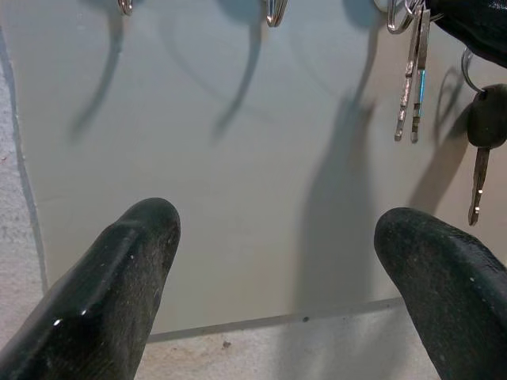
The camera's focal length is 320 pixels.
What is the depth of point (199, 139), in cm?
15.5
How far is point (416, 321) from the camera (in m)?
0.084
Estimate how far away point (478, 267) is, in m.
0.066
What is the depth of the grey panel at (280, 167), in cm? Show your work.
Real span ≈ 24.1 cm
Opposite edges: (26, 167), (472, 167)
Span in the image = 472 − 26 = 446 px
Distance from the camera = focal length × real span / span in the image = 320 × 24.1 / 446 = 17.3 cm
